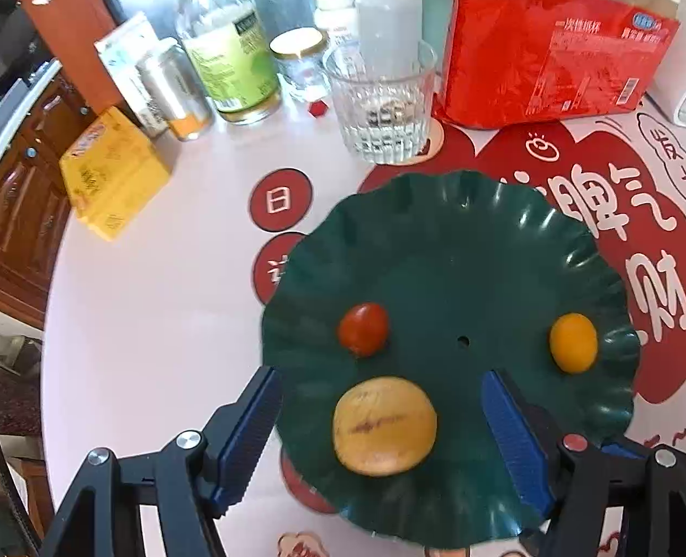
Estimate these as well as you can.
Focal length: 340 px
the tomato at column 362, row 328 z-depth (metres): 0.190
the plate at column 452, row 221 z-depth (metres): 0.219
the melon at column 384, row 425 z-depth (metres): 0.141
pixel column 585, row 283 z-depth (metres): 0.185
pixel column 576, row 393 z-depth (metres): 0.167
pixel column 284, row 232 z-depth (metres): 0.256
distance between the plate at column 452, row 221 and pixel column 585, row 283 (metres): 0.103
estimated depth of pixel column 422, row 360 (metres): 0.195
